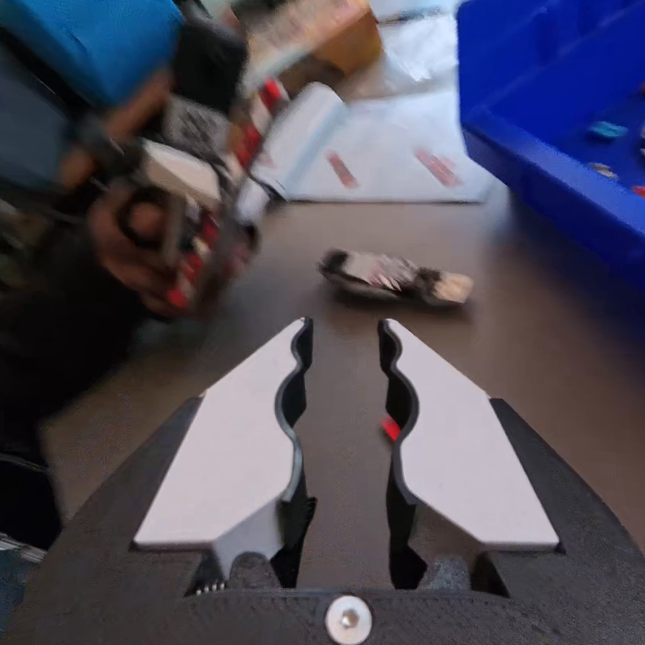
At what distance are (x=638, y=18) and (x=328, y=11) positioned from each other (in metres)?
0.36

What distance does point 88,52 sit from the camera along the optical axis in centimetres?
97.1

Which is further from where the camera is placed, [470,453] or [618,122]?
[618,122]

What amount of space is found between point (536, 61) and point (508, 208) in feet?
0.25

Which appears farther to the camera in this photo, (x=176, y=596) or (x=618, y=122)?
(x=618, y=122)

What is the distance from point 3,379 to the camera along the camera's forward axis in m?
0.34

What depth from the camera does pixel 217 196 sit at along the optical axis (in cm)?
17.8

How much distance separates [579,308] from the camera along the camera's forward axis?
0.610 ft

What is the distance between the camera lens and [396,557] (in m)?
0.16

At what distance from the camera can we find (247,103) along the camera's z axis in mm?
493

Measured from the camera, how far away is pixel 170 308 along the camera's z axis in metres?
0.28

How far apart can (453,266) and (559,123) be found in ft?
0.37

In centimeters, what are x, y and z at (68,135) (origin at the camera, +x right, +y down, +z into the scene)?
(-60.2, -43.9, 103.0)

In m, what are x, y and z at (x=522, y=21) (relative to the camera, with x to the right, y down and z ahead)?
(0.106, -0.154, 0.207)

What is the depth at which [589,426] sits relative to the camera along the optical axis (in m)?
0.15

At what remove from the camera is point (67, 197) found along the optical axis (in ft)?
3.45

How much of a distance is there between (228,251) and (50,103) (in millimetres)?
1109

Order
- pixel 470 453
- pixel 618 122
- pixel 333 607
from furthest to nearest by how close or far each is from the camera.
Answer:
1. pixel 618 122
2. pixel 470 453
3. pixel 333 607

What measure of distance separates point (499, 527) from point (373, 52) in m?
0.52

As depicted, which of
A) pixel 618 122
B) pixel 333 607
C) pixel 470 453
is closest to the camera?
pixel 333 607

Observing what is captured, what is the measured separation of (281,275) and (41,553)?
0.841ft

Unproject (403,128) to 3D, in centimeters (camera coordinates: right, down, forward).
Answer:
(7.6, -16.9, 35.4)
